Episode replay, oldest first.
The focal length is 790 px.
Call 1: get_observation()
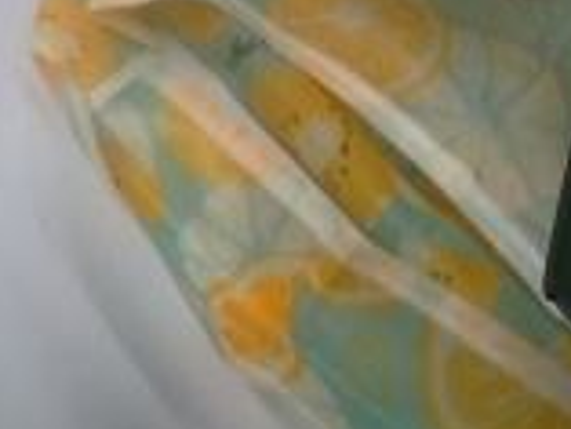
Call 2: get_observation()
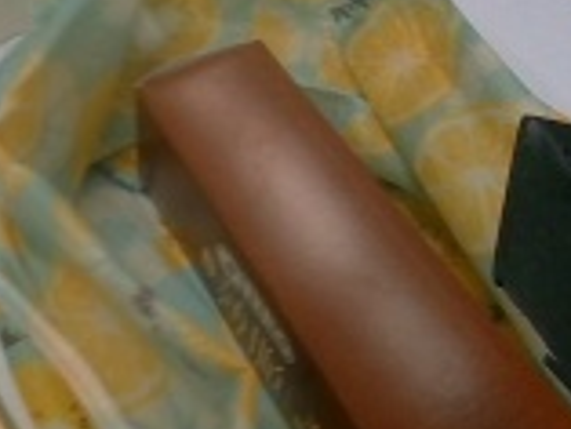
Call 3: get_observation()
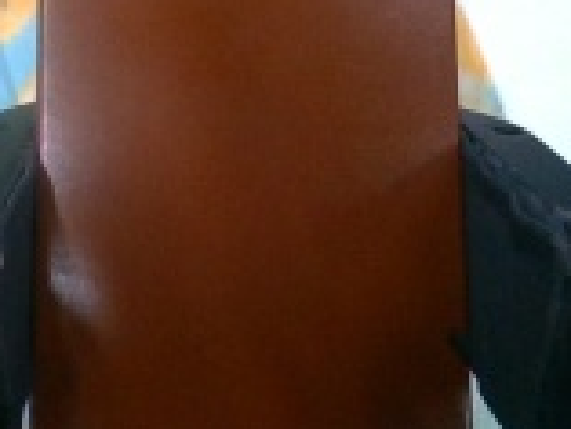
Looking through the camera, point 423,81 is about 82 millimetres away.
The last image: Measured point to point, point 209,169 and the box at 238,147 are 4 millimetres apart.
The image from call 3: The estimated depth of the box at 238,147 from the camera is 78 millimetres.
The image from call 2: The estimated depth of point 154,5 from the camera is 296 millimetres.
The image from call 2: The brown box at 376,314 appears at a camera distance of 217 millimetres.
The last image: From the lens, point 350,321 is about 80 millimetres away.
